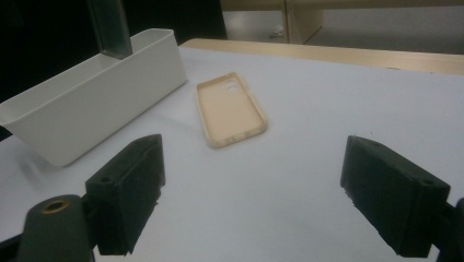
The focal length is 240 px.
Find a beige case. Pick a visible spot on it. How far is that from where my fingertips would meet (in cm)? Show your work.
Where the fingertips would meet: pixel (250, 144), depth ≈ 11.2 cm
Beige case: pixel (232, 116), depth ≈ 34.6 cm
Forward = object depth − fingertip depth = 34.6 − 11.2 = 23.4 cm
Right of the fingertips ≈ -0.8 cm
Down from the fingertips ≈ -2.8 cm
Distance = √(forward² + right² + down²) = √(23.4² + (-0.8)² + (-2.8)²) = 23.6 cm
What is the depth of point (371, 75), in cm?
34.1
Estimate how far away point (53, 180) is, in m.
0.33
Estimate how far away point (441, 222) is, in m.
0.06
